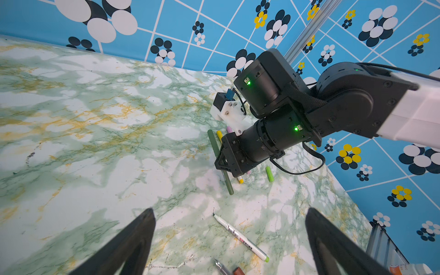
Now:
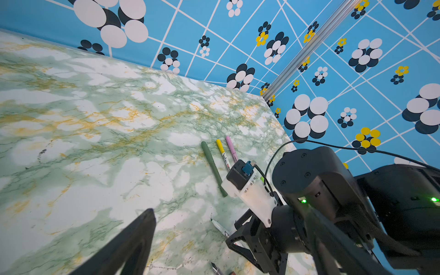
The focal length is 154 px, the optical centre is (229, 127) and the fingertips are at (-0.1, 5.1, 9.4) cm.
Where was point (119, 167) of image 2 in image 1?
[113, 166]
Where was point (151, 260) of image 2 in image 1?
[150, 260]
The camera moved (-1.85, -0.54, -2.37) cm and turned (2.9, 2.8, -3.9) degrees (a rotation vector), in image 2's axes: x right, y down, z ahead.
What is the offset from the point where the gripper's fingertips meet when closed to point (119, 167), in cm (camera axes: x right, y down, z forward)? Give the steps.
Match in image 1: (113, 166)
Lens distortion: small
Corrected for the turn = (113, 166) rotated by (-2.9, -2.8, 3.9) degrees = (96, 167)
Disparity in x = 96 - 119 = -23 px
Pixels from centre = 96 - 229 = -133 px
Depth = (focal length * move right - pixels from centre * move ahead) / disparity = (154 * (-1.85) - (-133) * (-2.37)) / (-23) = (-284.9 - 315.21) / (-23) = -600.11 / (-23) = 26.1 cm
Right of the camera ~ -18.8 cm
Down from the camera ~ 6.3 cm
Offset = (right, down, depth) - fingertips = (-18.8, 6.3, 26.1) - (-0.1, 5.1, 9.4) = (-18.7, 1.2, 16.7) cm
Between the fingers? no
